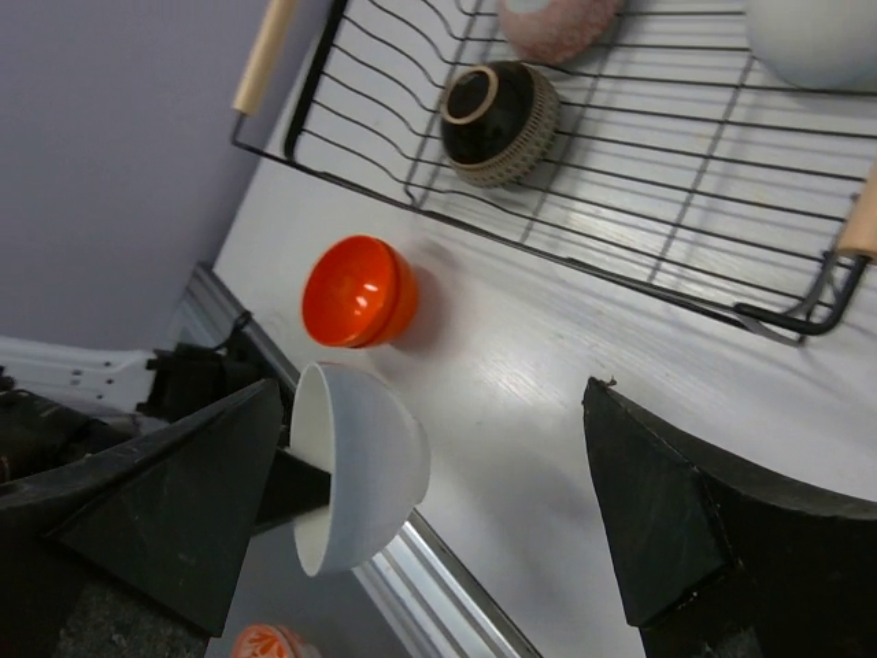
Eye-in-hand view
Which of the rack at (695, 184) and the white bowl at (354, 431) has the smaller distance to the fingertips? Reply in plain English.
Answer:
Between the white bowl at (354, 431) and the rack, the end-of-arm tool is nearest to the white bowl.
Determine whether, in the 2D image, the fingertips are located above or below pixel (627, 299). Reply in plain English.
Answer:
In the 2D image, the fingertips are below pixel (627, 299).
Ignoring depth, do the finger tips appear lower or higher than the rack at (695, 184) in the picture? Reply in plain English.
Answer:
The finger tips are lower in the picture.
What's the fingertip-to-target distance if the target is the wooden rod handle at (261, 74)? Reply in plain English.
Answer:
The Euclidean distance from the gripper fingertips to the wooden rod handle at (261, 74) is 40.3 cm.
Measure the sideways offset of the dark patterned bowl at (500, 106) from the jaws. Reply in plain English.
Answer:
In the left-right direction, the dark patterned bowl at (500, 106) is displaced from the claw by 4.4 cm to the right.
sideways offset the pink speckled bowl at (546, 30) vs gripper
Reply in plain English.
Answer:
The off-center distance of the pink speckled bowl at (546, 30) from the gripper centerline is 8.2 cm to the right.
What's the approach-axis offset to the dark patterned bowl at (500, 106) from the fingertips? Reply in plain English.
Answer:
The approach depth from the fingertips to the dark patterned bowl at (500, 106) is about 32.8 cm.
